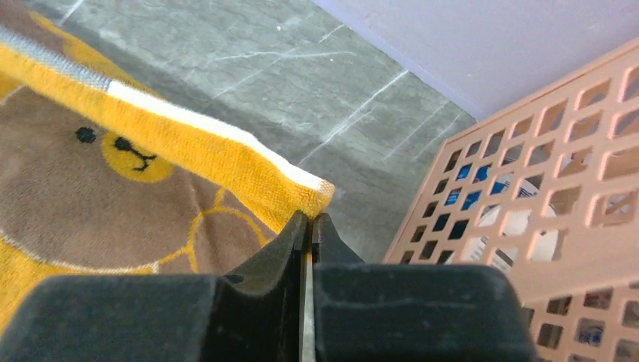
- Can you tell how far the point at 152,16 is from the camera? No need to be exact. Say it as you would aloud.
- Twenty-four centimetres.
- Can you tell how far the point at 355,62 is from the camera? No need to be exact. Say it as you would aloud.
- Twenty-eight centimetres.
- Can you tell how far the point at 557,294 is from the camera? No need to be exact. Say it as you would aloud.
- Eleven centimetres.
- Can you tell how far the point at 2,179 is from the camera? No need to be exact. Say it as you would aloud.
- Nineteen centimetres.
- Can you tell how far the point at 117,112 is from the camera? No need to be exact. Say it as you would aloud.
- Sixteen centimetres.
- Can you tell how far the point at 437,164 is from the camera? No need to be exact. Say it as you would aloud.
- Twenty-seven centimetres.
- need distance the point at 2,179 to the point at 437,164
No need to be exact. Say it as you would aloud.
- Twenty-nine centimetres.
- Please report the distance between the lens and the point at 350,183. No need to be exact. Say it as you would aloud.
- Twenty-five centimetres.
